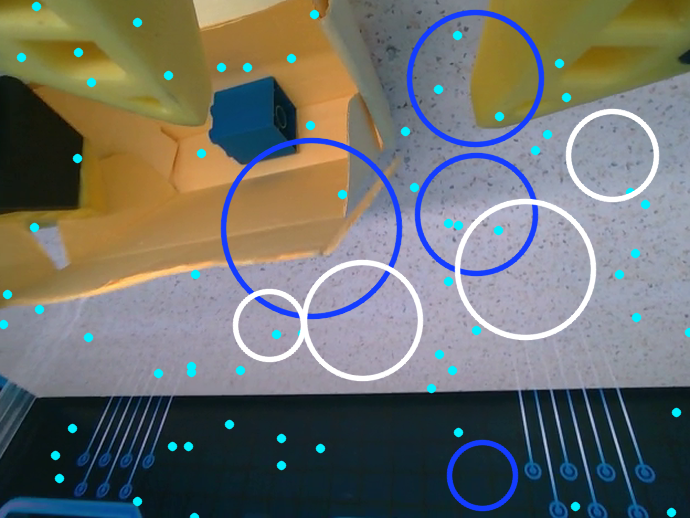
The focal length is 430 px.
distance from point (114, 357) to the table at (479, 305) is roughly 463 mm
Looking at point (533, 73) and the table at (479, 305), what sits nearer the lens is point (533, 73).
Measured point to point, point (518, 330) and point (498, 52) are 385 mm apart.
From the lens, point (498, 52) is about 80 mm away.
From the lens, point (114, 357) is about 557 mm away.
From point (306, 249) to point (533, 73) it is 84 mm.
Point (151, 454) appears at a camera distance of 602 mm.
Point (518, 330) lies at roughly 421 mm from the camera.
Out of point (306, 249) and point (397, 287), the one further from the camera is point (397, 287).
